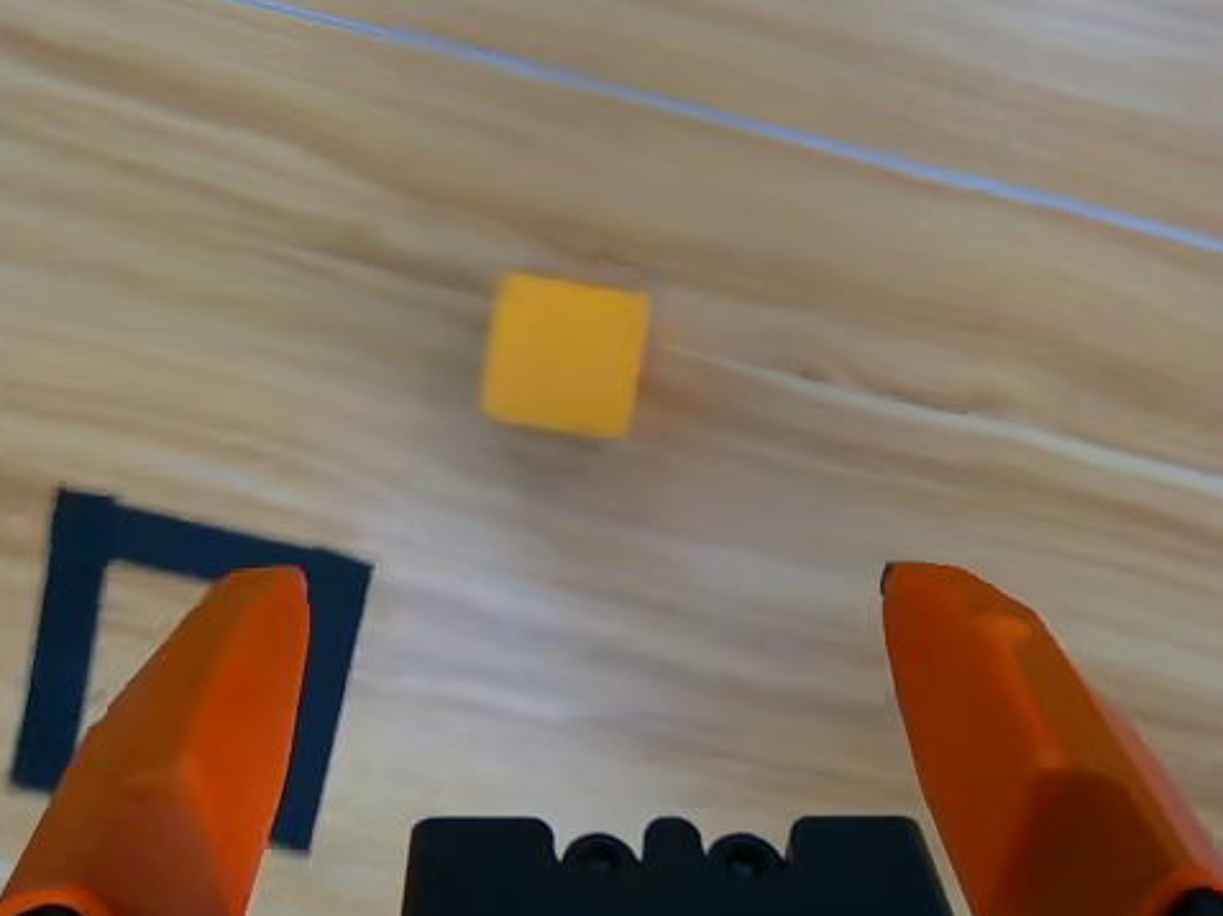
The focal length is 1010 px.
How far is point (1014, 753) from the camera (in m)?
0.107
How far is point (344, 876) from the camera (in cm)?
33.2
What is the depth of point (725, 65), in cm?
29.0
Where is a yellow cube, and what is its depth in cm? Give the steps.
Location: (564, 356)
Endpoints: (487, 344), (641, 369)
Size in the image = sqrt((641 - 487)**2 + (369 - 344)**2) = 156 px
Actual size ~ 4.1 cm
Distance = focal length * actual size / size in the image = 1010 * 4.1 / 156 = 26.5 cm
